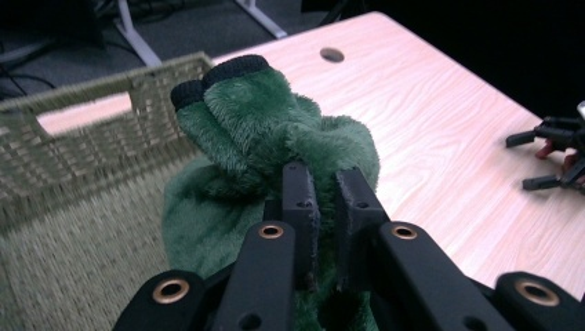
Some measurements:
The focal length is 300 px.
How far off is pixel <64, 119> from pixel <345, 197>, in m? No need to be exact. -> About 0.44 m.
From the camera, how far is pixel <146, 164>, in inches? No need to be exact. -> About 14 in.
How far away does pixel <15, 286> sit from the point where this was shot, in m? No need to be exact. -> About 0.27 m.
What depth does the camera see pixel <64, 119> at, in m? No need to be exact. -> About 0.39 m.
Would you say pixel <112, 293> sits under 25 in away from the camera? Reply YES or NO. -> YES.
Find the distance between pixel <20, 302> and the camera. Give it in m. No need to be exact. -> About 0.26 m.
